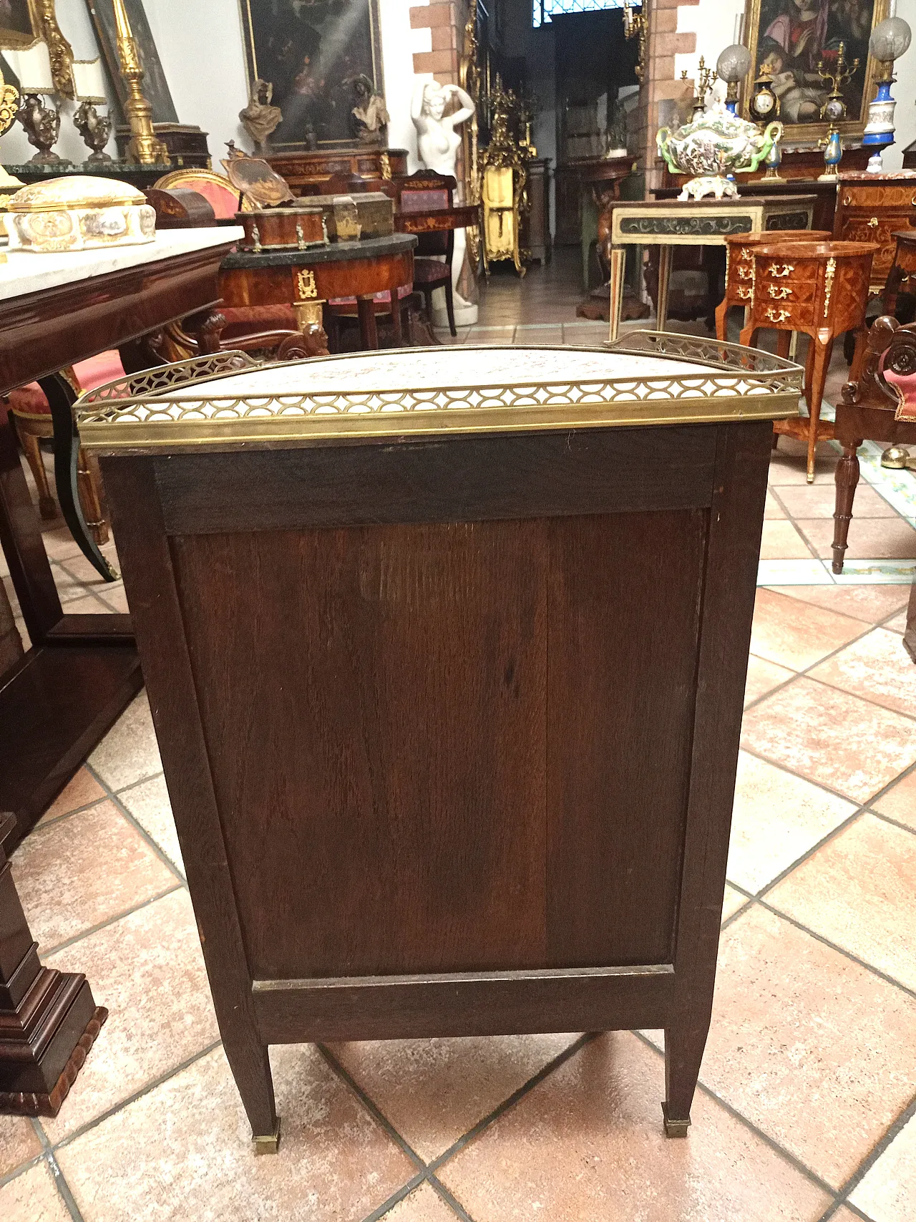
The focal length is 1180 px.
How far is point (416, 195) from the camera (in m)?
6.008
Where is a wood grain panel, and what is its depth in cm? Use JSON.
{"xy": [620, 729], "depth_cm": 130.0}
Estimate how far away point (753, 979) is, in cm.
173.6
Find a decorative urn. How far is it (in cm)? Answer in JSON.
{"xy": [715, 150], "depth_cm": 453.1}
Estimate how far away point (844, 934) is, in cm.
179.8
